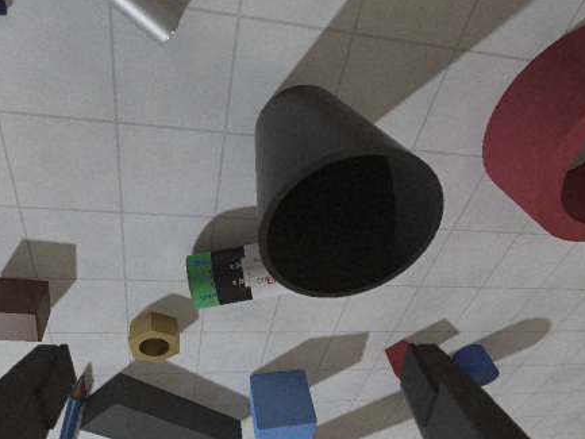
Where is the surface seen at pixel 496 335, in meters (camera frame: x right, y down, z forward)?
(0.177, 0.103, 0.374)

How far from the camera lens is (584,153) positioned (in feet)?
0.880

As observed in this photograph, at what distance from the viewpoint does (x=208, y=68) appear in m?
0.192

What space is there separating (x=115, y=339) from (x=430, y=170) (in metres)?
0.244

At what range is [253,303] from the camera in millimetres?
289

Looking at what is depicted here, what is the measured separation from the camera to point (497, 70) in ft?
0.735

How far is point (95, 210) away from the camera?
220 mm

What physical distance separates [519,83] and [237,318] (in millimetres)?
218

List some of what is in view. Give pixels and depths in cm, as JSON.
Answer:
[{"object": "battery", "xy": [230, 277], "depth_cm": 23.0}, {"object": "cube", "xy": [18, 310], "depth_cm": 21.6}, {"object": "cup", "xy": [339, 203], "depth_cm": 20.6}, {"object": "nut", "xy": [154, 328], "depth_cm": 26.3}]

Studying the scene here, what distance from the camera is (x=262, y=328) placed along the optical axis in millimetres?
307

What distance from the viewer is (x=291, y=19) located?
0.617ft

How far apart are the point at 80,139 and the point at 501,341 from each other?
37.3cm

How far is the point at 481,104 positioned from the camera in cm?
23.4

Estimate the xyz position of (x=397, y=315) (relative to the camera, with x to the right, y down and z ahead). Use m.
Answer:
(0.082, 0.076, 0.329)
